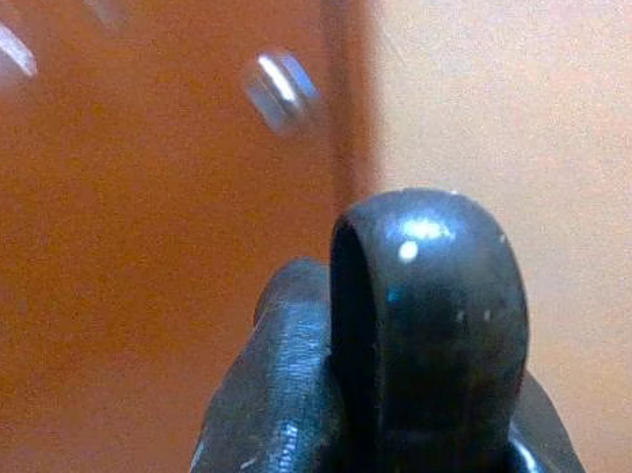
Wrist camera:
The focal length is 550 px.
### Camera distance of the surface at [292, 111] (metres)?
0.548

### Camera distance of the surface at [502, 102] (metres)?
0.506

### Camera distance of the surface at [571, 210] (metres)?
0.520

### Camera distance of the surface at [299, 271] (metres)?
0.086

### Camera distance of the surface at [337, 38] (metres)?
0.521

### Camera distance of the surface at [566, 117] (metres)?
0.496

